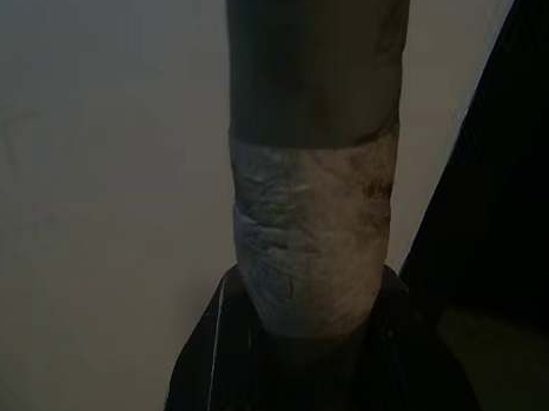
Let me know whether the surface at (6, 173) is farther from the camera than 53 cm. Return a boolean.
Answer: False
Let me know whether the taped handle at (316, 219) is farther from the camera than 5 cm. Return a boolean.
Answer: True
Let me know whether the surface at (296, 358) is farther from the camera than 10 cm. Return a boolean.
Answer: False
Let me know whether the surface at (182, 368) is farther from the camera than 3 cm. Return a boolean.
Answer: True
